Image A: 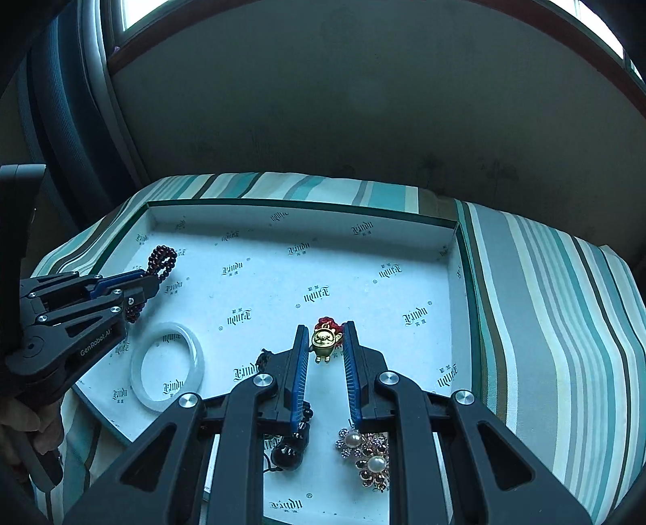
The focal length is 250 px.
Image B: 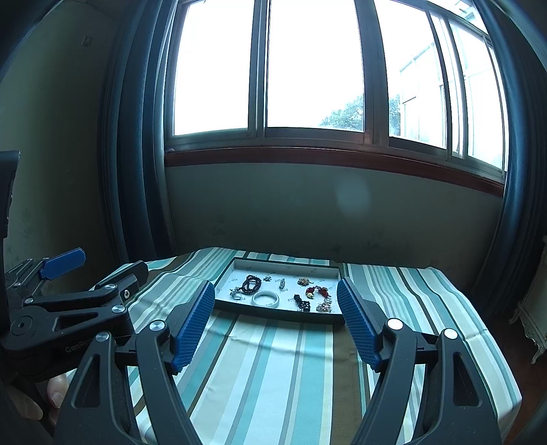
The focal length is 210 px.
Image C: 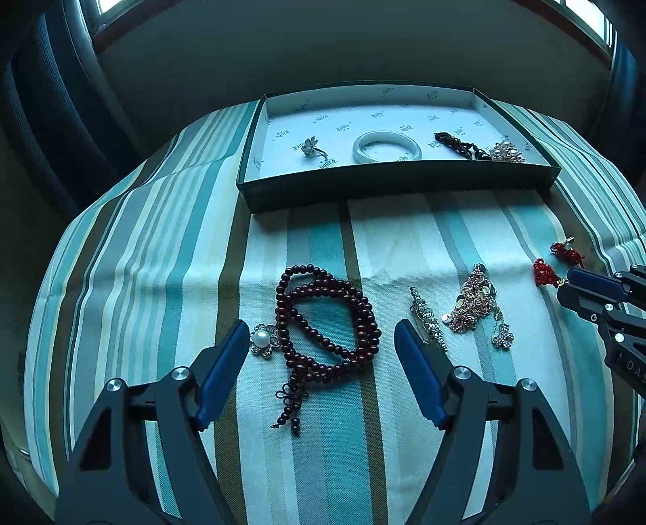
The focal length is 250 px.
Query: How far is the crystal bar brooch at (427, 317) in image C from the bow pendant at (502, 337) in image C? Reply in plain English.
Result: As the crow flies, the crystal bar brooch at (427, 317) in image C to the bow pendant at (502, 337) in image C is 5.7cm.
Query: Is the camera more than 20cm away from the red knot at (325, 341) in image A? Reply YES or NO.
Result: NO
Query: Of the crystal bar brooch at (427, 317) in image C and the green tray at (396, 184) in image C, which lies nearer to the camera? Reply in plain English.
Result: Weighing the crystal bar brooch at (427, 317) in image C against the green tray at (396, 184) in image C for camera distance, the nearer is the crystal bar brooch.
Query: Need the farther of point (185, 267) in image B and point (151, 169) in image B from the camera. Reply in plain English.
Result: Of the pair point (185, 267) in image B and point (151, 169) in image B, the one farther out is point (151, 169) in image B.
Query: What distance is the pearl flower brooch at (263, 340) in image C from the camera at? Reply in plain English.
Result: Looking through the camera, the pearl flower brooch at (263, 340) in image C is about 13.6cm away.
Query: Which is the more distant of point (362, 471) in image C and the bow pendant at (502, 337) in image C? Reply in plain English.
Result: When point (362, 471) in image C and the bow pendant at (502, 337) in image C are compared by camera distance, the farther is the bow pendant at (502, 337) in image C.
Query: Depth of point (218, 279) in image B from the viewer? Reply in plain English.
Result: Point (218, 279) in image B lies at roughly 52.5cm from the camera.
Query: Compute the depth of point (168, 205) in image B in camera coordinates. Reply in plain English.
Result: As far as I can tell, point (168, 205) in image B is 100.0cm from the camera.
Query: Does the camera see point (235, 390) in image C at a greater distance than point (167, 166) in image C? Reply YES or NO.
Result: NO
